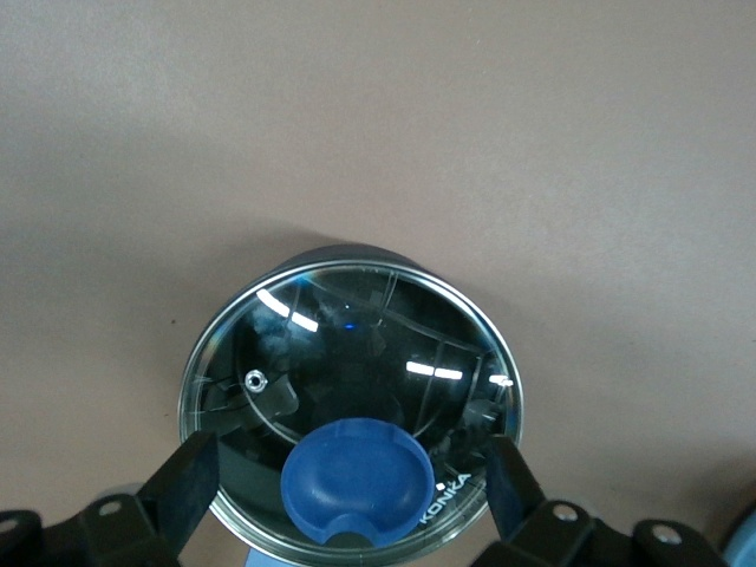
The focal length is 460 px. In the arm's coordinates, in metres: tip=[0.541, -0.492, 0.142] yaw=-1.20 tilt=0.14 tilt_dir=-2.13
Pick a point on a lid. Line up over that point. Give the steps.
Lid: pixel (347, 333)
Spot straight below the gripper: (352, 440)
Offset right in the image ~ 0.000 m
Offset up in the image ~ 0.031 m
Image right, in the arm's axes = (cos(yaw), sin(yaw)) = (cos(-1.20), sin(-1.20)) = (0.362, -0.932)
Image up, in the arm's axes = (-sin(yaw), cos(yaw)) = (0.932, 0.362)
Move = offset right * image right + offset up * image up = 0.000 * (0.362, -0.932) + 0.031 * (0.932, 0.362) = (0.029, 0.011) m
New position = tip + move = (0.541, -0.492) + (0.029, 0.011) = (0.570, -0.481) m
Length of the move = sqrt(0.029**2 + 0.011**2) = 0.031 m
Lined up before the move (within 0.02 m)? 0.031 >= 0.02, so no
